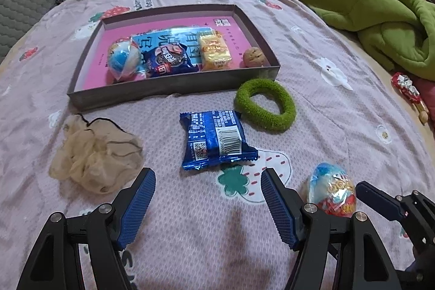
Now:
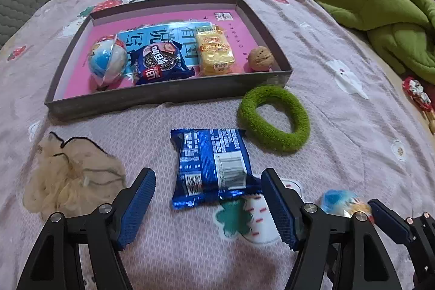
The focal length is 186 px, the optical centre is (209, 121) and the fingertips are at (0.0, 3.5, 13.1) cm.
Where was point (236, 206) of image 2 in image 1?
[234, 171]
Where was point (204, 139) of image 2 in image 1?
[207, 118]
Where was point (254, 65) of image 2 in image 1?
[248, 62]
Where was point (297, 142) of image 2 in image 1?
[284, 121]
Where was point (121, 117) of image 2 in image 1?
[136, 105]
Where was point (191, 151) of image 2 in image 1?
[197, 125]
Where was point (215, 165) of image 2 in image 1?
[217, 135]
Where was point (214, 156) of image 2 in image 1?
[215, 129]
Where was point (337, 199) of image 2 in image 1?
[323, 171]
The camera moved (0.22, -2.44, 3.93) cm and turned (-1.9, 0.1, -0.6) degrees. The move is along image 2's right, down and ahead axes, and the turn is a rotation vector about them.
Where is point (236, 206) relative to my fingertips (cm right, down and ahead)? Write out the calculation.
In image 1: (234, 171)
Lens distortion: too large to triangulate
Depth ≈ 13.4 cm
Right of the camera ≈ 2.1 cm
Down from the camera ≈ 6.7 cm
Offset = (right, down, depth) − fingertips = (2.1, 6.7, 13.4) − (0.0, 3.5, 13.1) = (2.1, 3.2, 0.3) cm
Between the fingers? no
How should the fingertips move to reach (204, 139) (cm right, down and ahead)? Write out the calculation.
In image 1: (207, 118)
Lens distortion: small
Without the rotation = (207, 118) rotated by (1.9, -0.1, 0.6) degrees = (207, 112)
Disparity in y = 112 − 139 = -27 px
Pixels from centre = 112 − 121 = -9 px
Depth = (focal length × move down − pixels from centre × move ahead) / disparity = (186 × (-2.44) − (-9) × 3.93) / (-27) = (-453.84 − (-35.37)) / (-27) = -418.47 / (-27) = 15.5 cm
Right of the camera = (x − centre x) × depth / focal length = (204 − 209) × 15.5 / 186 = -0.4 cm
Down from the camera = (y − centre y) × depth / focal length = (139 − 121) × 15.5 / 186 = 1.5 cm
Offset = (right, down, depth) − fingertips = (-0.4, 1.5, 15.5) − (0.0, 3.5, 13.1) = (-0.4, -2.0, 2.4) cm
Between the fingers? no
